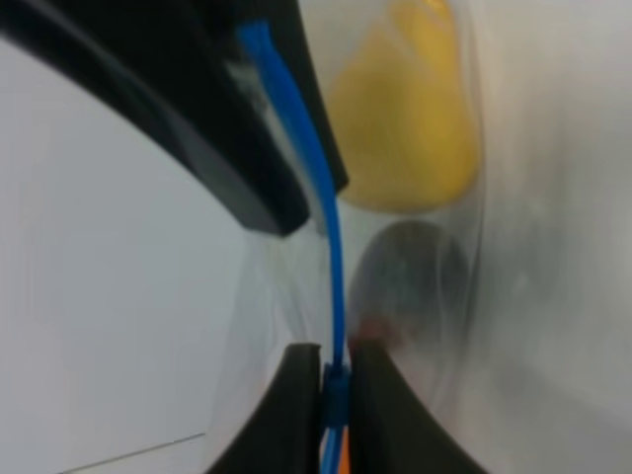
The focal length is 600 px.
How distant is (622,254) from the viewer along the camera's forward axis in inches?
7.68

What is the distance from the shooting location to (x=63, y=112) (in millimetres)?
381

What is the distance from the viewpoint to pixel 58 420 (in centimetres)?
40.5

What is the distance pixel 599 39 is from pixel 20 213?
0.346m

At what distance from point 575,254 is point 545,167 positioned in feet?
0.105

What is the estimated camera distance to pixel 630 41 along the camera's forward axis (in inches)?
7.59

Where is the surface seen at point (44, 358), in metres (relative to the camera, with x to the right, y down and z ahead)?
(-0.177, 0.082, 0.396)

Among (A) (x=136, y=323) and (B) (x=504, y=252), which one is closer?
(B) (x=504, y=252)

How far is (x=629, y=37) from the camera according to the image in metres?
0.193

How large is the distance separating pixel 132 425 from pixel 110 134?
0.618ft

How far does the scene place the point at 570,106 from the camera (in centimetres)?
20.6

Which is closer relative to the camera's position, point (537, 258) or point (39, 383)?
point (537, 258)

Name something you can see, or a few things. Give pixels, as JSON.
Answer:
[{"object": "blue zip strip", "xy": [333, 238]}]

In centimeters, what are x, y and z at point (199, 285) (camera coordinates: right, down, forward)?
(-6.9, 3.2, 35.9)

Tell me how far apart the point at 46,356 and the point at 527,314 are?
12.29 inches

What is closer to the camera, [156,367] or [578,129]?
[578,129]

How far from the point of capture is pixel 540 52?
0.214 m

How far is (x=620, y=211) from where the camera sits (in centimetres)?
19.5
